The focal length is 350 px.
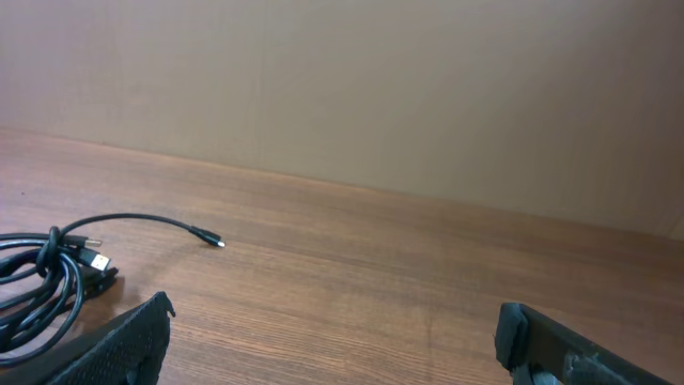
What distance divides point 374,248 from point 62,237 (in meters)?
0.333

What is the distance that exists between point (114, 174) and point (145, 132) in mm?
124

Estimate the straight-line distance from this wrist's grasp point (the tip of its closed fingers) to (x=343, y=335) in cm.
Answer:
25.0

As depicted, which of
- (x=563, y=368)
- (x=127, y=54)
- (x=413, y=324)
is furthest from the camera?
(x=127, y=54)

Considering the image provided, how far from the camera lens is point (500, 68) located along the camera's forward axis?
52.5 centimetres

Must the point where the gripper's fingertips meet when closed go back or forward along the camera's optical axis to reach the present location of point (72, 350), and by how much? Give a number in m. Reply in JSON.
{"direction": "back", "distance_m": 0.031}

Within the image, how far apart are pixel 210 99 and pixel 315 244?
0.341m

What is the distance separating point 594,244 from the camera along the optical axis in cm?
53.9

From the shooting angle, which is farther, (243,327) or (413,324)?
(413,324)

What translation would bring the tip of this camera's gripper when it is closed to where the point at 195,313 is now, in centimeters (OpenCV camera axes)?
(-13.5, 8.1, 23.1)

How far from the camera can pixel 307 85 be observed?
577mm

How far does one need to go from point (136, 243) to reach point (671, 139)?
779 mm

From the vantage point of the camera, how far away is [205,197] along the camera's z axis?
0.532 metres

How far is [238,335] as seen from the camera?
12.22 inches

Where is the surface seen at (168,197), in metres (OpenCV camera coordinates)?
(-0.256, 0.009, 0.518)

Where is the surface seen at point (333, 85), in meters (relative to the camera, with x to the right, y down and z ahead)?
(-0.008, -0.175, 0.571)

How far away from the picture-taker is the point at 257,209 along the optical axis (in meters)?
0.517

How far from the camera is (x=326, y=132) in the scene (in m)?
0.605

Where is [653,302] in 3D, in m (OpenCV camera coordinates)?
(0.389, 0.136, 0.424)

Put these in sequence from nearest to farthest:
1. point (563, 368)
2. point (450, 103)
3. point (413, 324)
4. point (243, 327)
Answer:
1. point (563, 368)
2. point (243, 327)
3. point (413, 324)
4. point (450, 103)

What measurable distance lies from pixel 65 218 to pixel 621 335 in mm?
663

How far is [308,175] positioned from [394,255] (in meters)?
0.257

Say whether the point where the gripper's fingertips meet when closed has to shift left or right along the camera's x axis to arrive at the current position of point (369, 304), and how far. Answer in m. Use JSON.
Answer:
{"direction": "right", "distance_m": 0.033}

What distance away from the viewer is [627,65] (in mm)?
500

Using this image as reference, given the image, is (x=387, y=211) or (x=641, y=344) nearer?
(x=641, y=344)

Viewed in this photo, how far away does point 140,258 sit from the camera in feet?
1.268

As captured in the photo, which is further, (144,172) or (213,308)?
(144,172)
